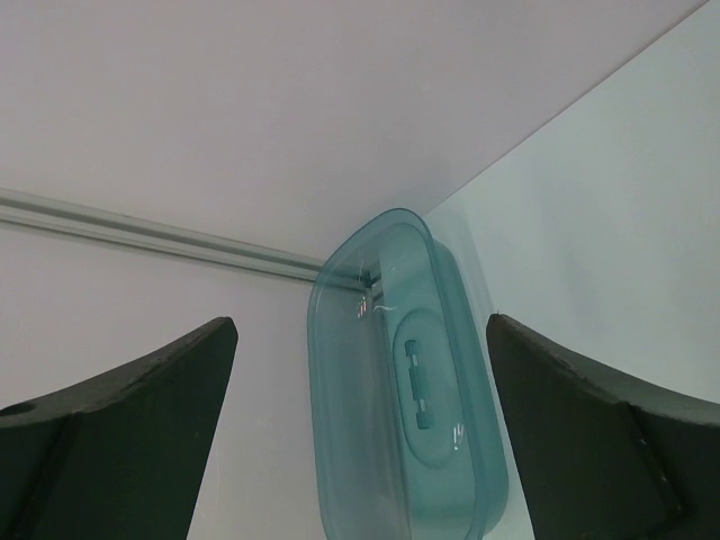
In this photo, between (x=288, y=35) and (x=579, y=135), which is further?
(x=579, y=135)

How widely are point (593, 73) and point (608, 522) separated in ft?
1.36

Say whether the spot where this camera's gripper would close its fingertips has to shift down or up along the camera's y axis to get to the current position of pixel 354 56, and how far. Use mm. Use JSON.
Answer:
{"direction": "up", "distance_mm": 189}

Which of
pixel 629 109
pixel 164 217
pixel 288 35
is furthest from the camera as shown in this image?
pixel 164 217

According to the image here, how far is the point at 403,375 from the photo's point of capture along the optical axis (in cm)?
53.4

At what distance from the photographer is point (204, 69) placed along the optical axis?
34.0cm

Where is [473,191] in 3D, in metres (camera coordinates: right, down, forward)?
(0.126, -0.094, 0.506)

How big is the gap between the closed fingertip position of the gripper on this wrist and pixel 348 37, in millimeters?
265

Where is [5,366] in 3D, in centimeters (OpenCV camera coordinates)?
(-33.5, 8.6, 40.6)

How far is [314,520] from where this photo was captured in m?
0.51

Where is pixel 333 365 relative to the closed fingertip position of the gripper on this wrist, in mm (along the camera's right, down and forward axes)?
(-38, 104, 436)

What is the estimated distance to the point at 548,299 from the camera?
1.317ft

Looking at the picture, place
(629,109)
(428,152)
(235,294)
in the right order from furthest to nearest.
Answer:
(235,294), (428,152), (629,109)

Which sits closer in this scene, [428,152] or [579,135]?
[579,135]

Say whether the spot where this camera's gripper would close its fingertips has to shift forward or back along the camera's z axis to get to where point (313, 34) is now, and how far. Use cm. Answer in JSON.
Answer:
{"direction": "forward", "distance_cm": 17.4}

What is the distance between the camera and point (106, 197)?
0.47 m

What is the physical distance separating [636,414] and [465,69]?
359 mm

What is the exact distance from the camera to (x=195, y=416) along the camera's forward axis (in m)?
0.12

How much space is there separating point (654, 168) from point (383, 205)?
11.26 inches

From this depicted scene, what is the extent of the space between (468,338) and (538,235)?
120mm

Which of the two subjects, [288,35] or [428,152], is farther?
[428,152]

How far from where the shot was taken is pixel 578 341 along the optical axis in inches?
14.60

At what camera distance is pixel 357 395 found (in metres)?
0.57

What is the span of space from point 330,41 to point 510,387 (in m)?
0.30

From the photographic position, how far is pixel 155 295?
0.51 m

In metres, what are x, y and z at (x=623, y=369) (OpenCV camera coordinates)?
(0.201, 0.074, 0.336)

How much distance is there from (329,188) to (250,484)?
1.125ft
